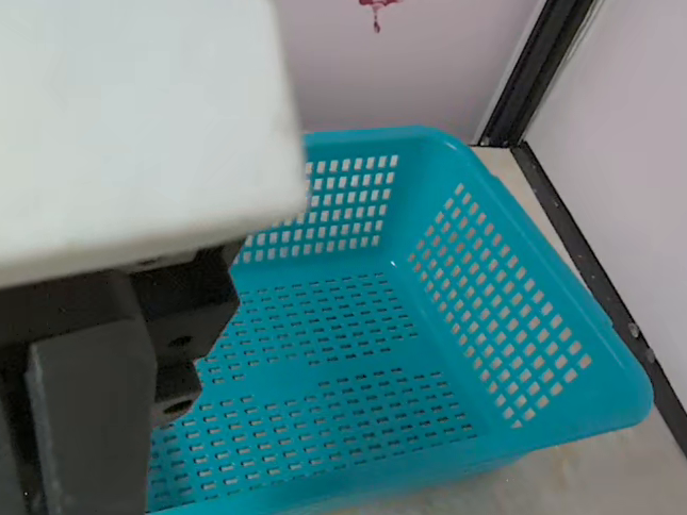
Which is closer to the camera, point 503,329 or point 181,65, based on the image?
point 181,65

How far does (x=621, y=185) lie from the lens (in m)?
0.71

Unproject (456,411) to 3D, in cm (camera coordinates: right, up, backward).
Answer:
(7.5, -10.5, -53.3)

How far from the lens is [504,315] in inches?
21.04

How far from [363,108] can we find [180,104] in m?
0.76

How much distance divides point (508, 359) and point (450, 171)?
14.3cm

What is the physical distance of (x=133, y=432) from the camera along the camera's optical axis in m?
0.11

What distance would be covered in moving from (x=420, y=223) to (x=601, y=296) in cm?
20.4

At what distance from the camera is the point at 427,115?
83.1cm

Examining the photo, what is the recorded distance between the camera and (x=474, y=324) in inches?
21.83

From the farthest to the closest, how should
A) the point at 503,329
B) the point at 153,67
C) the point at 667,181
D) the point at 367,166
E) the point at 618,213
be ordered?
the point at 618,213, the point at 667,181, the point at 367,166, the point at 503,329, the point at 153,67

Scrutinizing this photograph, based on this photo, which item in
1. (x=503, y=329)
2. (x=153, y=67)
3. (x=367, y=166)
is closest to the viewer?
(x=153, y=67)

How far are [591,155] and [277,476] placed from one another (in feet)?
1.51

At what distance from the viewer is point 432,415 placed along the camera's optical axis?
1.723ft

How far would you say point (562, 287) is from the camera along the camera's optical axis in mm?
501

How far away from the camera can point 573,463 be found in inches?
21.22

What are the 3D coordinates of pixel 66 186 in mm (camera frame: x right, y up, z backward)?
(-19, 5, -48)

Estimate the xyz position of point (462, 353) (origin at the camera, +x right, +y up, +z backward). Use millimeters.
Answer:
(83, -69, -560)

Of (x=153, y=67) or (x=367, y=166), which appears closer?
(x=153, y=67)

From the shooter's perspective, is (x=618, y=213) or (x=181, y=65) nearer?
(x=181, y=65)

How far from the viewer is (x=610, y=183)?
72.5cm

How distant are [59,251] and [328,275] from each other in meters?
0.55

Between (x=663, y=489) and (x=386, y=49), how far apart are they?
45.2 centimetres
